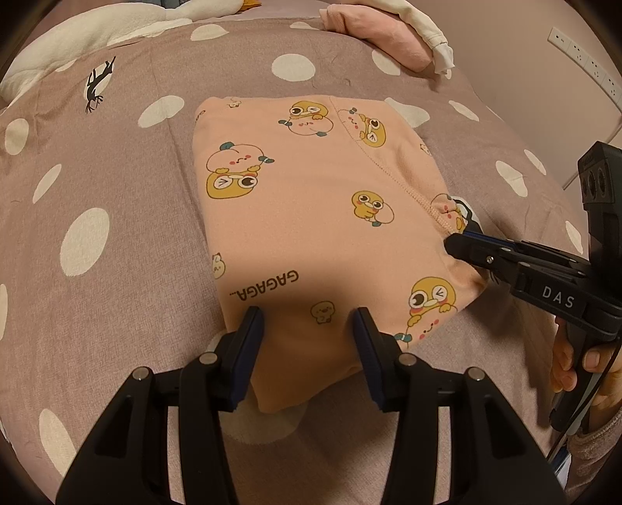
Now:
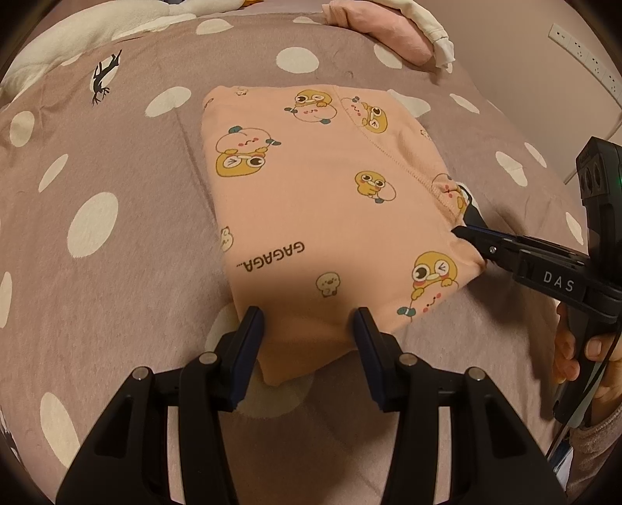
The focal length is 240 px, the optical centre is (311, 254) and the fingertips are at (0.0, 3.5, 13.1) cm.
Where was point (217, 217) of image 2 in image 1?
[208, 241]
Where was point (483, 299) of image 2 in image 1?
[481, 319]
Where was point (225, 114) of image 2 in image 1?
[217, 128]
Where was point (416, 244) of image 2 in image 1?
[414, 269]
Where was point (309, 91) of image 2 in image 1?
[304, 102]
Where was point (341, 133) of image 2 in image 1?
[337, 148]
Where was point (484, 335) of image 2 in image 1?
[481, 356]
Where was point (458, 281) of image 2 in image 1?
[457, 306]
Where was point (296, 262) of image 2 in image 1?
[291, 289]
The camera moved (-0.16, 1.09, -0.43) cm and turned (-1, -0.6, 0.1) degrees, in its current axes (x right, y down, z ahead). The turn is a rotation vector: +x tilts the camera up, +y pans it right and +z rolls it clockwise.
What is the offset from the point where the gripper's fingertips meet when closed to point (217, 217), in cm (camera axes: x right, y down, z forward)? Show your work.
In image 1: (208, 241)
Lens distortion: too large to triangulate
Depth ≈ 12.8 cm
Right of the camera ≈ -5.4 cm
Down from the camera ≈ -2.1 cm
From the fingertips = (right, down, depth) − fingertips = (-5.4, -2.1, 12.8) − (0.0, 3.5, 13.1) = (-5.4, -5.6, -0.3) cm
Is that point where the fingertips would close? no
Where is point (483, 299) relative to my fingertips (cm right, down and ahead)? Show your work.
In image 1: (481, 319)
Lens distortion: too large to triangulate
Depth ≈ 13.8 cm
Right of the camera ≈ 12.4 cm
Down from the camera ≈ 3.3 cm
From the fingertips = (right, down, depth) − fingertips = (12.4, 3.3, 13.8) − (0.0, 3.5, 13.1) = (12.4, -0.2, 0.7) cm
Is that point where the fingertips would close? no
